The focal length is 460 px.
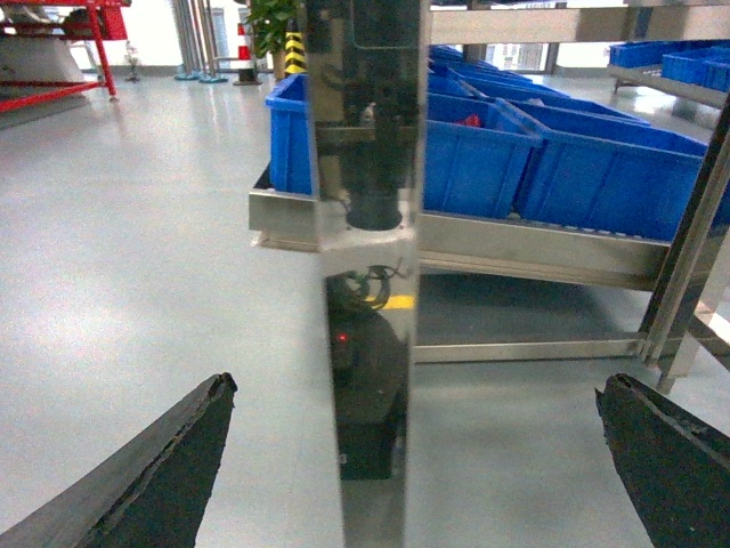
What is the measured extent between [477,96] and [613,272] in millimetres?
602

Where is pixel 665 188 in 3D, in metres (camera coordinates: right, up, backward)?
(0.561, 0.179, -0.868)

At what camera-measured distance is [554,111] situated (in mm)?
1097

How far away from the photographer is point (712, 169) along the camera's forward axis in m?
0.740

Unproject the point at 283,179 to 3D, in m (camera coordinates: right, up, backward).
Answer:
(-0.159, 0.186, -0.826)

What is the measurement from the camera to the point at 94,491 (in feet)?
0.225

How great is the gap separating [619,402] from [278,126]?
77.8 cm

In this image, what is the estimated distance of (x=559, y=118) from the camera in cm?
110.5

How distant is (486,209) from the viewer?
868mm

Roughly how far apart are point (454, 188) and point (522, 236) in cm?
15.3

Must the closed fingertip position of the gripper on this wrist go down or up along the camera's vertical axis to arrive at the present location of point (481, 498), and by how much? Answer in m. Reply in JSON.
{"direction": "down", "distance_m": 0.312}

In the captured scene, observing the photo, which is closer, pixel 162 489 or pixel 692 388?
pixel 162 489

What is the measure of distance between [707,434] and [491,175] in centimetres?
80.3

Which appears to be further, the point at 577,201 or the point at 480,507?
the point at 577,201

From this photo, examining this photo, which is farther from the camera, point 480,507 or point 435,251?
point 435,251

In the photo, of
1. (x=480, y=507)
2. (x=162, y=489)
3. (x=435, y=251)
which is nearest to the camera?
(x=162, y=489)

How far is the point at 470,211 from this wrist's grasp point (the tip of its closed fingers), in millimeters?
806

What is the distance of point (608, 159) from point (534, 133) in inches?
5.72

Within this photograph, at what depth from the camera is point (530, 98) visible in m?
1.463

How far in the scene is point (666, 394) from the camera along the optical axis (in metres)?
0.897

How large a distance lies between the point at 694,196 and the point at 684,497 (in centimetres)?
88.3

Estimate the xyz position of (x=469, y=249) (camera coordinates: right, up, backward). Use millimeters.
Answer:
(182, 62, -852)

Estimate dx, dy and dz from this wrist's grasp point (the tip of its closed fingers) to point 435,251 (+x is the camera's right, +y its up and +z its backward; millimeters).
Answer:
(109, 81, -753)

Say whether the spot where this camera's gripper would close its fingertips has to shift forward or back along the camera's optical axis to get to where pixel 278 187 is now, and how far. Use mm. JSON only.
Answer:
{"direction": "forward", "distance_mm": 736}

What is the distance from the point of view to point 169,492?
78mm

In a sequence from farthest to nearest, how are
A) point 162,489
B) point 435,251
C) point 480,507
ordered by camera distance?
point 435,251
point 480,507
point 162,489

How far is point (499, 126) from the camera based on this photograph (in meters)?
0.993
